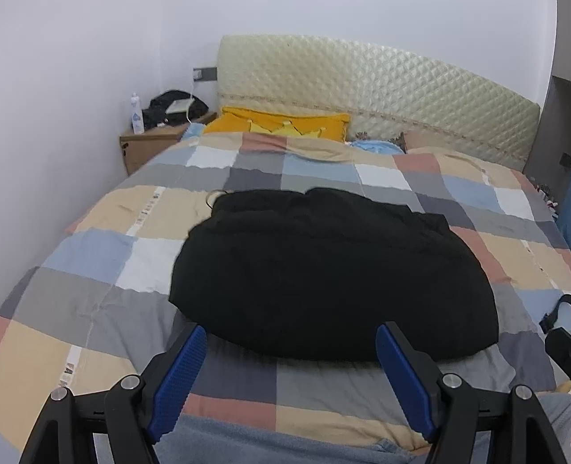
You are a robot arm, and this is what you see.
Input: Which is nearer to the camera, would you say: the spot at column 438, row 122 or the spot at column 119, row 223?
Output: The spot at column 119, row 223
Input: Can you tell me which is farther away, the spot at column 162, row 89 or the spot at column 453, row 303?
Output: The spot at column 162, row 89
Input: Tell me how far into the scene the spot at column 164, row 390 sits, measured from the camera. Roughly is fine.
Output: 70 mm
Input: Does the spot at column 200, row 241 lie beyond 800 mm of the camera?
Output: No
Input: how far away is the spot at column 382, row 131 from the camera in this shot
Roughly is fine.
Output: 1234 mm
